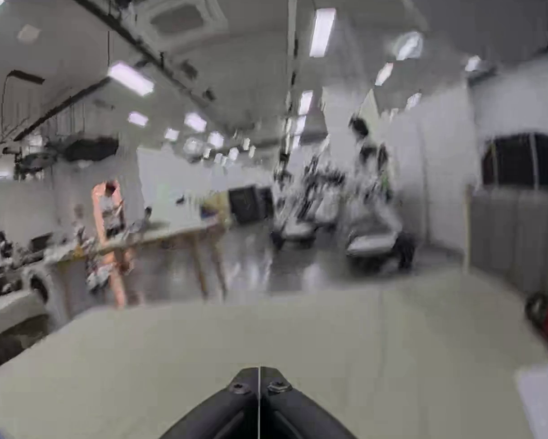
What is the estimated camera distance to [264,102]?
27.696 ft

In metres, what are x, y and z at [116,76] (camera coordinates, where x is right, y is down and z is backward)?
(-2.527, -2.515, -3.358)

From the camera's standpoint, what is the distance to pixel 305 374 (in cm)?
51.7

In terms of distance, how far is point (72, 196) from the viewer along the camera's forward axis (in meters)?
6.256

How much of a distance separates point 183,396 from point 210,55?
7685mm

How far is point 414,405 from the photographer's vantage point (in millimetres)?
350

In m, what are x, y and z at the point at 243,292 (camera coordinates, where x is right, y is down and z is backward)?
(-0.312, 0.739, -2.520)

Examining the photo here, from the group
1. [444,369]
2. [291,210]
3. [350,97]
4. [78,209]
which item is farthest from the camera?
[78,209]

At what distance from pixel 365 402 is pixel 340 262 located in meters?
2.652

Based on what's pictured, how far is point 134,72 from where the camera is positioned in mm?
3518

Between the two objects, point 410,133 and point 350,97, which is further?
point 350,97

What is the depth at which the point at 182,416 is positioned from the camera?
40.2 centimetres

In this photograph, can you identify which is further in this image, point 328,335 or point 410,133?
point 410,133

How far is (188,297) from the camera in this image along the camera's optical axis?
8.449 feet

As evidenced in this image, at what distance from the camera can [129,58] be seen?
15.183 ft

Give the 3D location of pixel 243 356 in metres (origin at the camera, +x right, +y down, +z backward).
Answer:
(-0.081, 0.371, -0.625)

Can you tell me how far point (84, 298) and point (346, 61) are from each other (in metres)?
6.872

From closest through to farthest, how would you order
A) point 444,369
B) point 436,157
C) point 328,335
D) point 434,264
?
point 444,369 < point 328,335 < point 434,264 < point 436,157

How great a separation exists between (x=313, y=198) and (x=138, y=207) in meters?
4.884

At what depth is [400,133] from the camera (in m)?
3.416

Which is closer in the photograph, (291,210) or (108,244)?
(108,244)

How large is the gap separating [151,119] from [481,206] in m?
9.431

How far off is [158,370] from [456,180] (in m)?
3.046
